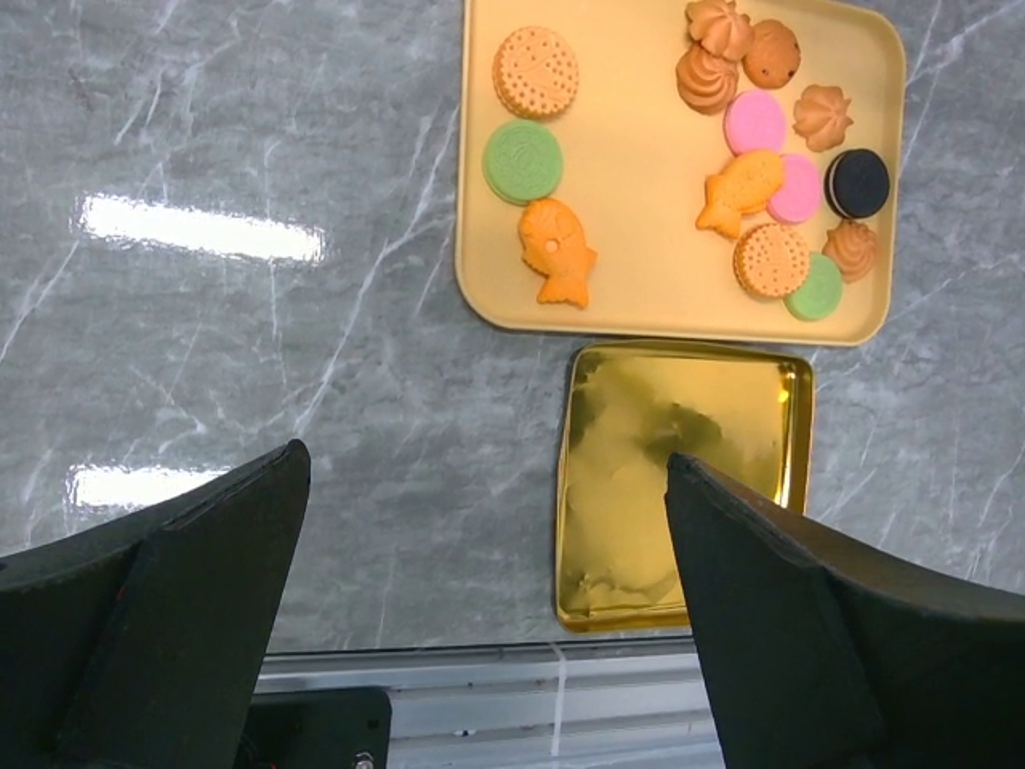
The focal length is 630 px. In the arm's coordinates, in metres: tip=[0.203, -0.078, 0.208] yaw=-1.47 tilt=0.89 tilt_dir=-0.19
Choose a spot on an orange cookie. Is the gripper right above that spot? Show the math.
Orange cookie: pixel (535, 72)
Spot straight below the gripper: (375, 405)
Offset right in the image: about 0.082 m
Offset up in the image: about 0.182 m
Image right, in the arm's axes = (cos(yaw), sin(yaw)) = (cos(-1.47), sin(-1.47)) = (0.101, -0.995)
Image up, in the arm's axes = (-sin(yaw), cos(yaw)) = (0.995, 0.101)
Move = offset right * image right + offset up * image up = 0.082 * (0.101, -0.995) + 0.182 * (0.995, 0.101) = (0.189, -0.063) m
Goal = tip + move = (0.203, -0.078) + (0.189, -0.063) = (0.392, -0.141) m
Length of the move = sqrt(0.189^2 + (-0.063)^2) = 0.199 m
Lined up (within 0.02 m)? 0.199 >= 0.02, so no
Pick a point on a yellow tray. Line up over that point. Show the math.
Yellow tray: pixel (643, 152)
Spot straight below the gripper: (375, 405)
Offset right in the image: about 0.155 m
Offset up in the image: about 0.151 m
Image right, in the arm's axes = (cos(yaw), sin(yaw)) = (cos(-1.47), sin(-1.47)) = (0.101, -0.995)
Image up, in the arm's axes = (-sin(yaw), cos(yaw)) = (0.995, 0.101)
Move = offset right * image right + offset up * image up = 0.155 * (0.101, -0.995) + 0.151 * (0.995, 0.101) = (0.166, -0.139) m
Goal = tip + move = (0.203, -0.078) + (0.166, -0.139) = (0.369, -0.217) m
Length of the move = sqrt(0.166^2 + (-0.139)^2) = 0.217 m
Lined up before the move (within 0.02 m)? 0.217 >= 0.02, so no
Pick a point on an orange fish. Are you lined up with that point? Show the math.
Orange fish: pixel (556, 252)
Spot straight below the gripper: (375, 405)
Offset right in the image: about 0.095 m
Offset up in the image: about 0.086 m
Image right, in the arm's axes = (cos(yaw), sin(yaw)) = (cos(-1.47), sin(-1.47)) = (0.101, -0.995)
Image up, in the arm's axes = (-sin(yaw), cos(yaw)) = (0.995, 0.101)
Move = offset right * image right + offset up * image up = 0.095 * (0.101, -0.995) + 0.086 * (0.995, 0.101) = (0.095, -0.086) m
Goal = tip + move = (0.203, -0.078) + (0.095, -0.086) = (0.298, -0.164) m
Length of the move = sqrt(0.095^2 + (-0.086)^2) = 0.128 m
Lined up (within 0.02 m)? 0.128 >= 0.02, so no
